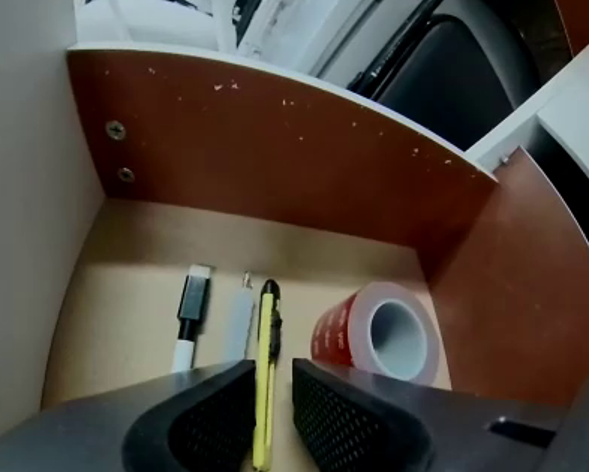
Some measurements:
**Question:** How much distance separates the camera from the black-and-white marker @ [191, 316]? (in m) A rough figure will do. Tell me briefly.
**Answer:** 0.11 meters.

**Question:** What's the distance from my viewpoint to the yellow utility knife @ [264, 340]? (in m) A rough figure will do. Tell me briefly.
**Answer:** It's about 0.12 meters away.

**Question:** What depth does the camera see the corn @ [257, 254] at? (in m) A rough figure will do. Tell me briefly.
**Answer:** The camera can't see the corn from here.

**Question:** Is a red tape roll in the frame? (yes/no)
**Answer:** yes

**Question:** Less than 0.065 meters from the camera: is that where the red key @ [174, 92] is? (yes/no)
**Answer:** I don't see any red key in this image.

